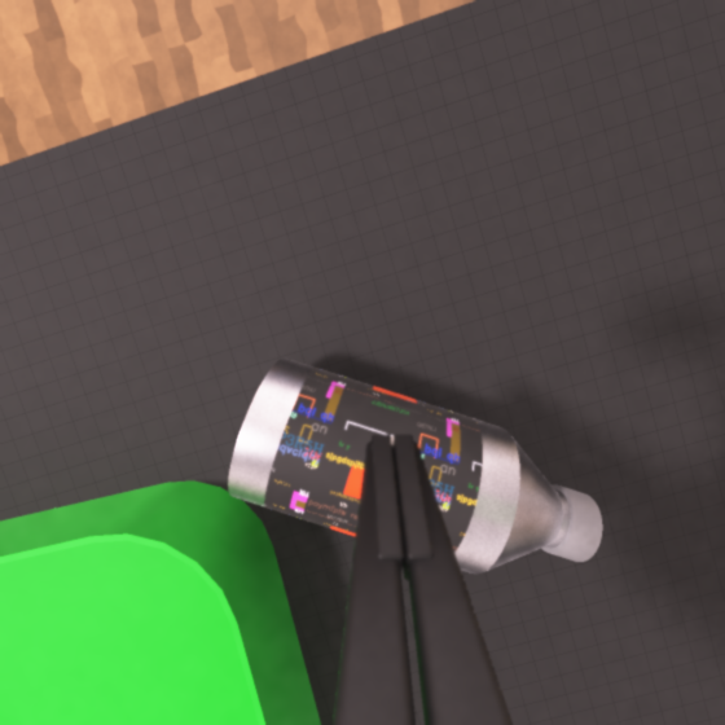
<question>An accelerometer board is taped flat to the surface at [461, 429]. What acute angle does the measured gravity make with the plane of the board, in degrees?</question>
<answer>26 deg</answer>
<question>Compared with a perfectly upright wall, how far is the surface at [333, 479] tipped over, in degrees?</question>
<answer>89 deg</answer>
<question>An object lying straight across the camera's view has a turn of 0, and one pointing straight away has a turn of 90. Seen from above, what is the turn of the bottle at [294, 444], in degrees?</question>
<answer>18 deg</answer>
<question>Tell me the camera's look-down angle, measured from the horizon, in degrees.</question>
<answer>86 deg</answer>
